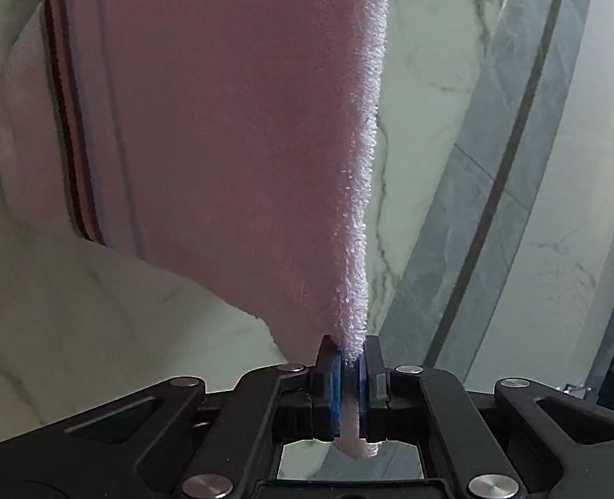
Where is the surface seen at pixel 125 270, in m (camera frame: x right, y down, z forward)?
(-0.144, 0.017, 0.367)

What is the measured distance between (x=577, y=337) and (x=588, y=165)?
54.5 cm

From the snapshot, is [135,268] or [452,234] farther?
[452,234]

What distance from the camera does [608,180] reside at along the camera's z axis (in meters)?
1.284

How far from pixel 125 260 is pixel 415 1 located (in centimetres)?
39.1

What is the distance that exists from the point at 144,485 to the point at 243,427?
0.021 metres

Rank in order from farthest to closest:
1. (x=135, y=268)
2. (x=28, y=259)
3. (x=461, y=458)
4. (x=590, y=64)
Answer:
(x=590, y=64), (x=135, y=268), (x=28, y=259), (x=461, y=458)

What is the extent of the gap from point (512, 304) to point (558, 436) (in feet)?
4.897

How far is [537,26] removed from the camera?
1277 millimetres

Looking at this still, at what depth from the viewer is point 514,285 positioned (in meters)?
1.441

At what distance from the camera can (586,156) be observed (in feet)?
4.444

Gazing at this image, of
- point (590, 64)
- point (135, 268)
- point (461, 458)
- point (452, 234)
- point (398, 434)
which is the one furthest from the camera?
point (590, 64)

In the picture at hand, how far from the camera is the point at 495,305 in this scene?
1464mm

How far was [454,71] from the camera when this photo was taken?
529mm

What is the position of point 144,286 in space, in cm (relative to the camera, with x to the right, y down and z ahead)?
(-13.1, 3.1, 37.9)

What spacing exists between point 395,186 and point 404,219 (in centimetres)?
4.1

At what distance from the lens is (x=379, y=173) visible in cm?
49.7

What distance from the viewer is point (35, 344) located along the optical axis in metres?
0.333

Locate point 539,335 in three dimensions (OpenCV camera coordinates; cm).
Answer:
(69.2, 26.6, 133.3)

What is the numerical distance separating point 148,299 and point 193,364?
0.251 feet

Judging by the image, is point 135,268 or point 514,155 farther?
point 514,155

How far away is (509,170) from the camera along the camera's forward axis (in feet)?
4.355
